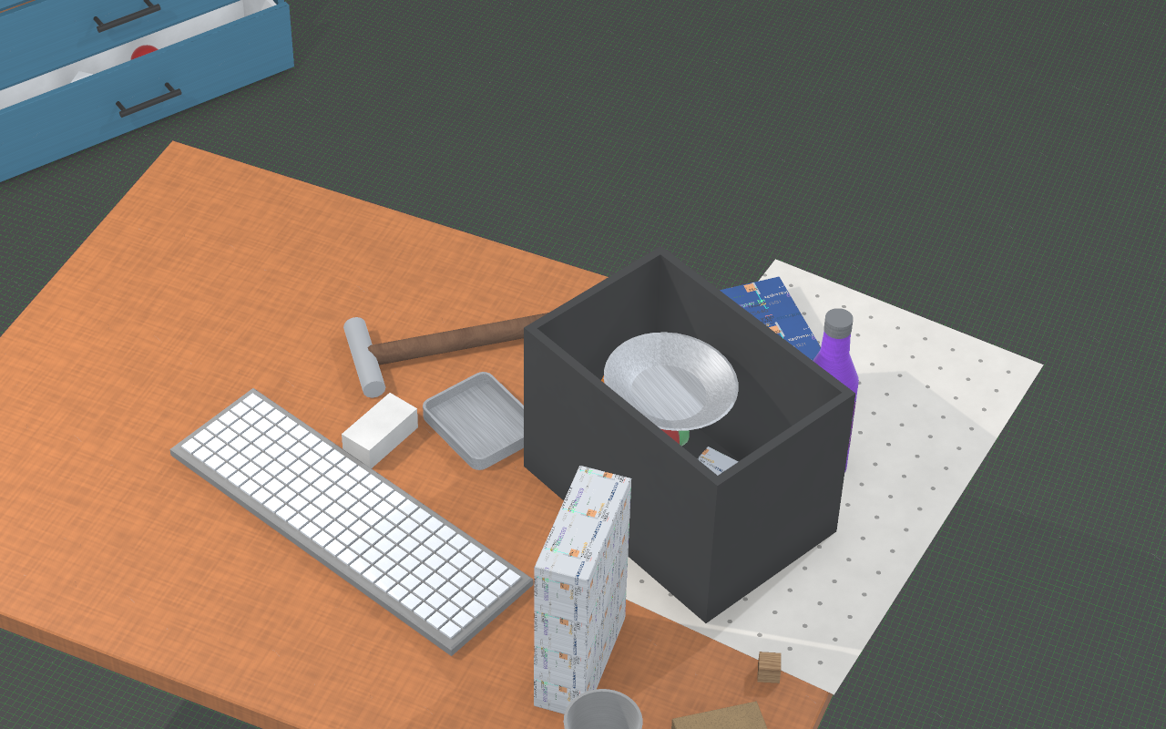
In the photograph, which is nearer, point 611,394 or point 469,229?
point 611,394

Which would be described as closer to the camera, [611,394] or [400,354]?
[611,394]

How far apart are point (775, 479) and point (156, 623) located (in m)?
0.676

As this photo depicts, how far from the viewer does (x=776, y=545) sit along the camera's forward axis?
103.19 inches

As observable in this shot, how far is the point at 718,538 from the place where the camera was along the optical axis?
2518 millimetres

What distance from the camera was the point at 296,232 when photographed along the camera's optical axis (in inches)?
119.58

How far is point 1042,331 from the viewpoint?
3870mm

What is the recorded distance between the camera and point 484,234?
13.150 feet

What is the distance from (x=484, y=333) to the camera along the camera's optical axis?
288.4 centimetres

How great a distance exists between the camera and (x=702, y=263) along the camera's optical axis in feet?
13.016

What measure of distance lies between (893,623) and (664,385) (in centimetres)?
93.6

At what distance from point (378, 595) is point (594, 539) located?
324 millimetres

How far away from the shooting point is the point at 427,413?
9.179 ft

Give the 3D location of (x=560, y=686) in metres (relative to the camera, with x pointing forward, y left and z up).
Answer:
(2.491, 0.023, -0.329)

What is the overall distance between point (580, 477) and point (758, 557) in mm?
261

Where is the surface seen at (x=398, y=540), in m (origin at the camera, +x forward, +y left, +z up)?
(2.662, 0.201, -0.193)
